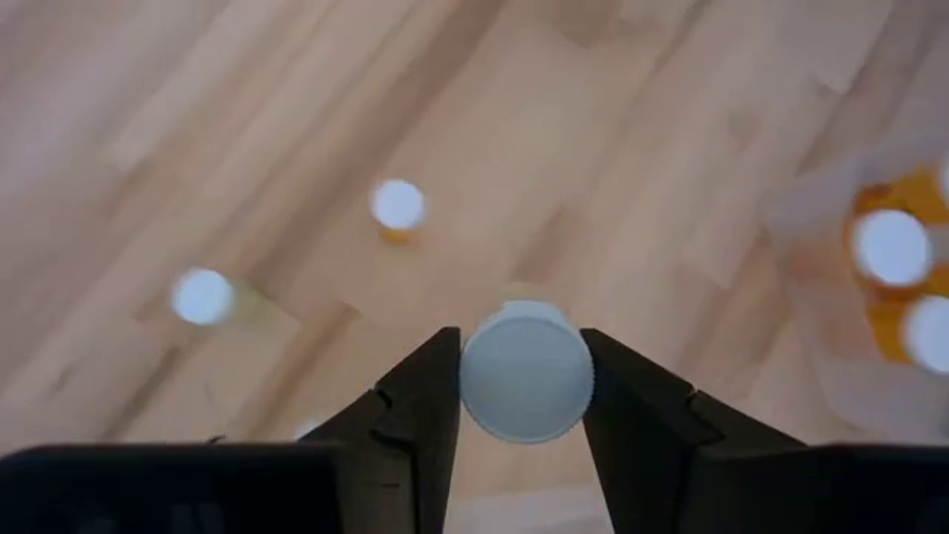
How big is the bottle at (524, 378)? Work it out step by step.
True size ≈ 2.5 cm
Edges: (479, 424), (576, 327)
Size in the image = √((576 - 479)² + (424 - 327)²) = 137 px
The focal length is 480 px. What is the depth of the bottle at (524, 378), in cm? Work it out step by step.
Distance = focal length · true size / size in the image = 480 · 2.5 / 137 = 8.8 cm
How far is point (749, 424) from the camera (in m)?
0.064
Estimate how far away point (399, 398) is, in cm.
7.1
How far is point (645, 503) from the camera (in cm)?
7.0
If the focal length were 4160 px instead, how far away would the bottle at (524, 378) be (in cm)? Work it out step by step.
Distance = focal length · true size / size in the image = 4160 · 2.5 / 137 = 75.9 cm
